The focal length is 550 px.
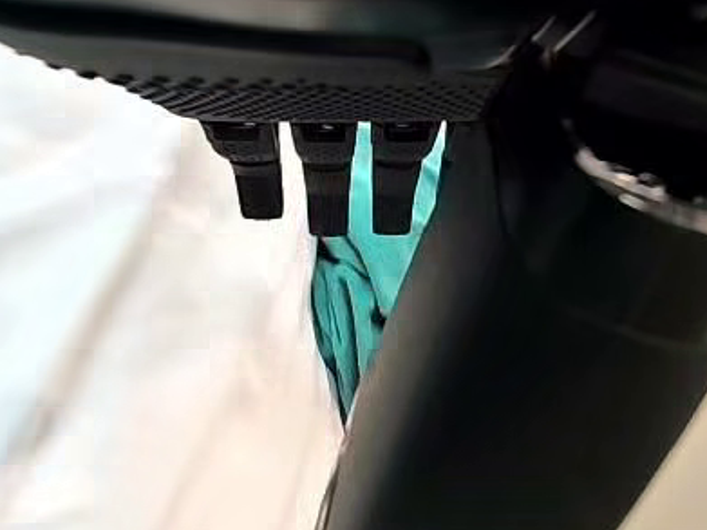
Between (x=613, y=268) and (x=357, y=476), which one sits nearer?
(x=613, y=268)

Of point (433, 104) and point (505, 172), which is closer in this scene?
point (505, 172)

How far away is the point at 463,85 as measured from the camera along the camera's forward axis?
71 mm

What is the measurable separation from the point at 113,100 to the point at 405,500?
15.7 centimetres

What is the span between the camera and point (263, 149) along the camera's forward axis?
143 millimetres

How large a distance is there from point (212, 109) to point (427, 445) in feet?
0.188

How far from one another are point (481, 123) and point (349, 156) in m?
0.091

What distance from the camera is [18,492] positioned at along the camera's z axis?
0.161 m

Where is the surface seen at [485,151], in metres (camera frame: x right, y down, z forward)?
(0.014, -0.012, 0.057)

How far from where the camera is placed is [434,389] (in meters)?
0.063

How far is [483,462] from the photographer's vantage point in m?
0.063

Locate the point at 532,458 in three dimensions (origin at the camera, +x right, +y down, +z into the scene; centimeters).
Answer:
(1.9, 2.1, 6.1)

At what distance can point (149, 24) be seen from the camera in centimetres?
5.6

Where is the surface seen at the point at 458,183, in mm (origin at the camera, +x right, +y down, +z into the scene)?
(12, -9, 61)

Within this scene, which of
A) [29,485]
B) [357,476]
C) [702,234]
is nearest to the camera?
[702,234]

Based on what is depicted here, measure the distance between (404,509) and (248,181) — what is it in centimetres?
11.8

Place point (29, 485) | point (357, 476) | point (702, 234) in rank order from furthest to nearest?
1. point (29, 485)
2. point (357, 476)
3. point (702, 234)

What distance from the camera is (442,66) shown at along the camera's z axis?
0.063 m

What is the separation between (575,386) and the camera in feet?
0.184

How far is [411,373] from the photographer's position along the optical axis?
6.6 centimetres

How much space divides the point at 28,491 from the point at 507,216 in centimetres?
16.8

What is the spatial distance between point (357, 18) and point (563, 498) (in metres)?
0.056

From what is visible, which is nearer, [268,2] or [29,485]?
[268,2]
